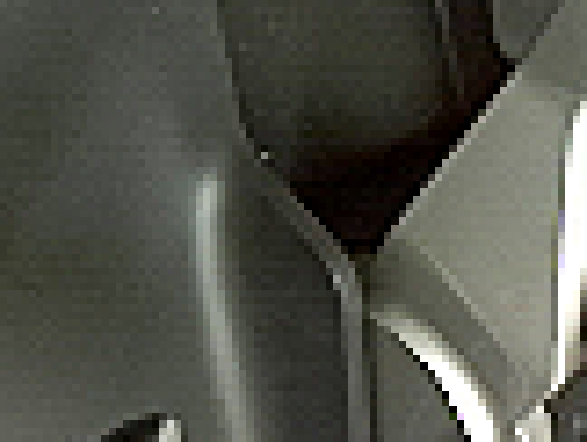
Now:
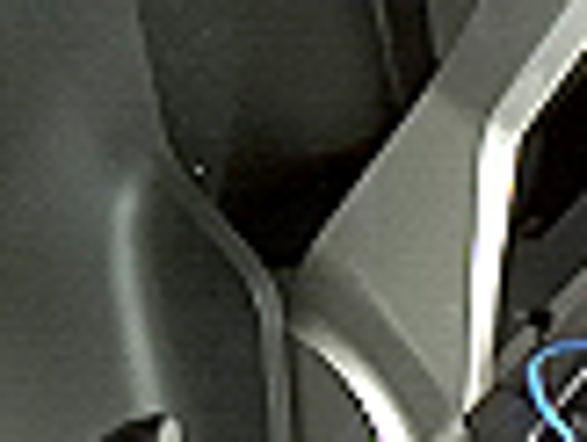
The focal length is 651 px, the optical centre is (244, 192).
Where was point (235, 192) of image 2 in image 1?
[306, 177]
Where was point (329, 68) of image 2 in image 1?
[391, 57]
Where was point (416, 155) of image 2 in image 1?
[501, 142]
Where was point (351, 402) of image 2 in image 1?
[431, 384]
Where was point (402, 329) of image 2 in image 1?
[483, 314]
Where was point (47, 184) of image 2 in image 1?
[135, 173]
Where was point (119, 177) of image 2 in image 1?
[201, 166]
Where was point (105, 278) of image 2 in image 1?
[188, 264]
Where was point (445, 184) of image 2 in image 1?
[531, 170]
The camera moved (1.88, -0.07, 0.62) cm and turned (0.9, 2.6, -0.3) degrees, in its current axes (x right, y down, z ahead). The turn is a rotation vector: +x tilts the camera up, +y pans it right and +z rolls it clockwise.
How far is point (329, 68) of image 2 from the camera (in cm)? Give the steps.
Match in image 1: (391, 57)
Lens distortion: small
Corrected for the turn = (391, 57) rotated by (-0.9, -2.6, 0.3) degrees = (361, 69)
Parallax in x = 361 − 329 = 32 px
Pixels from centre = 361 − 244 = 117 px
Depth = (focal length × move right − pixels from centre × move ahead) ÷ parallax = (651 × 1.88 − 117 × 0.62) ÷ 32 = (1223.88 − 72.54) ÷ 32 = 1151.34 ÷ 32 = 36.0 cm
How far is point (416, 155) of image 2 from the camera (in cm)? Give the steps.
Match in image 1: (501, 142)
Lens distortion: small
Corrected for the turn = (501, 142) rotated by (-0.9, -2.6, 0.3) degrees = (467, 154)
Parallax in x = 467 − 416 = 51 px
Pixels from centre = 467 − 244 = 223 px
Depth = (focal length × move right − pixels from centre × move ahead) ÷ parallax = (651 × 1.88 − 223 × 0.62) ÷ 51 = (1223.88 − 138.26) ÷ 51 = 1085.62 ÷ 51 = 21.3 cm
